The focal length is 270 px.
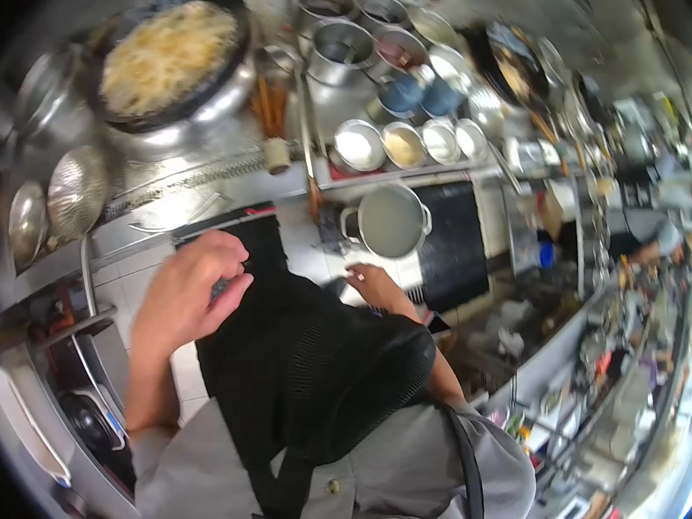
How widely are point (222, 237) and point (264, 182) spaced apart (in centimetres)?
41.5

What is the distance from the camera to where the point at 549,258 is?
1.610 metres

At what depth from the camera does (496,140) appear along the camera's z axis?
79.3 centimetres

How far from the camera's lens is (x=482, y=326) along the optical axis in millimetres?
1653

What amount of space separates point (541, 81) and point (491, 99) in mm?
449

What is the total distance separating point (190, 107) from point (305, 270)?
1073mm

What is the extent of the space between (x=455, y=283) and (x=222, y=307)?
1.789 metres

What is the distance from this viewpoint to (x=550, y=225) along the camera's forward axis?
1.476 metres

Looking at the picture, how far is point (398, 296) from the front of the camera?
504 mm

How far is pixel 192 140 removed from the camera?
59.7 cm

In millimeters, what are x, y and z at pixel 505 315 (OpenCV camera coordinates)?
(1134, 410, 1630)

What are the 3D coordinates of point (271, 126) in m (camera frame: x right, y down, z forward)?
(-0.185, -0.317, 0.569)

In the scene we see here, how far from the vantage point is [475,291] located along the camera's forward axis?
1.812m

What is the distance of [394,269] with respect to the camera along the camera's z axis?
1669 mm

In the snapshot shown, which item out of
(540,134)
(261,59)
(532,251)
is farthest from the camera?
(532,251)

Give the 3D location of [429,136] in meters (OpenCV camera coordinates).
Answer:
(0.216, -0.326, 0.625)

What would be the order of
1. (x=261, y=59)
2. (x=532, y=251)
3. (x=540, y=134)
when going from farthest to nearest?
(x=532, y=251) → (x=540, y=134) → (x=261, y=59)

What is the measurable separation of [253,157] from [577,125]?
165.8 centimetres

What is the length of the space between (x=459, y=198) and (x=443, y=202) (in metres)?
0.163

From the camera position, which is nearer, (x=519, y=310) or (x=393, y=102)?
(x=393, y=102)

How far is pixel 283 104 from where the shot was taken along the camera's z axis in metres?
0.601

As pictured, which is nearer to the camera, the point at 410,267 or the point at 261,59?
the point at 261,59
